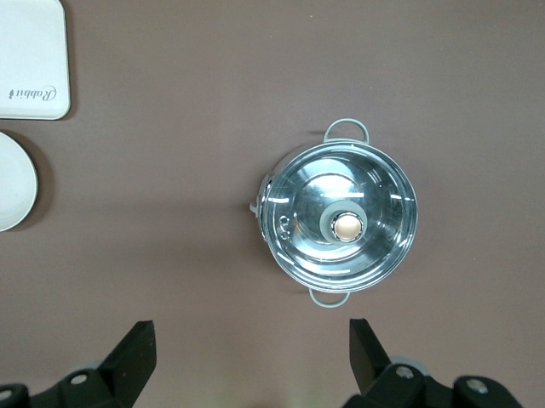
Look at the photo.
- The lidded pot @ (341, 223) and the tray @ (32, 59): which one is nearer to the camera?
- the lidded pot
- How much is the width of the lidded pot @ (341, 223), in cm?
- about 23.9 cm
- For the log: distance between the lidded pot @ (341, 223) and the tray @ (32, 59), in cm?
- about 62.4 cm
